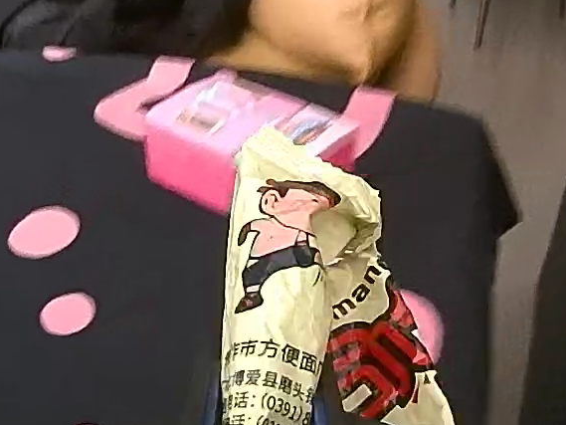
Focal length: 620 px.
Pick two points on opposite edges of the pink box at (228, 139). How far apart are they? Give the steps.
Real size: about 11.4 cm
Endpoints: (146, 170), (319, 107)
Size in the image = sqrt((319 - 146)^2 + (170 - 107)^2) = 184 px
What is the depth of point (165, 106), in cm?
36.8
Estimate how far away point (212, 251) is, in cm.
33.8
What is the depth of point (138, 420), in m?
0.251
